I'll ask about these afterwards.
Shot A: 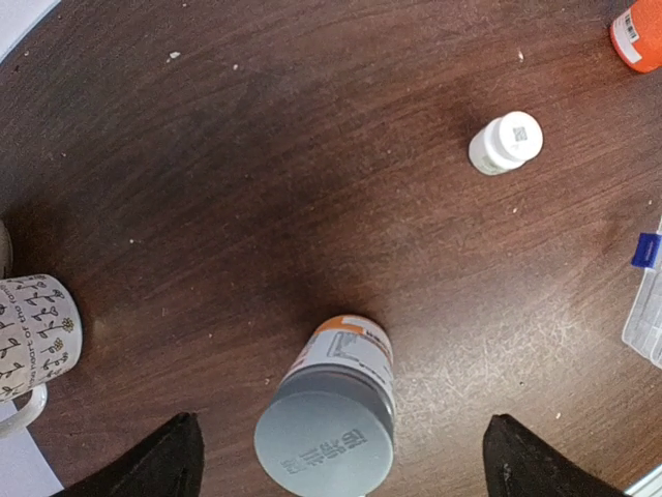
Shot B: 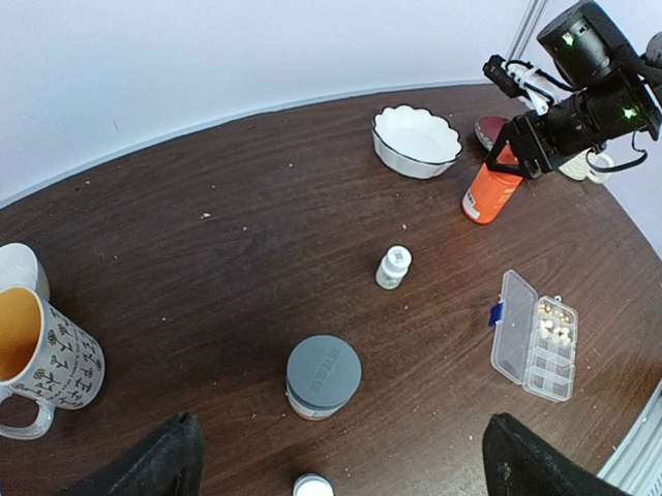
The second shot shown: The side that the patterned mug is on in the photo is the left.
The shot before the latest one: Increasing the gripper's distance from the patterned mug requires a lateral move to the right.
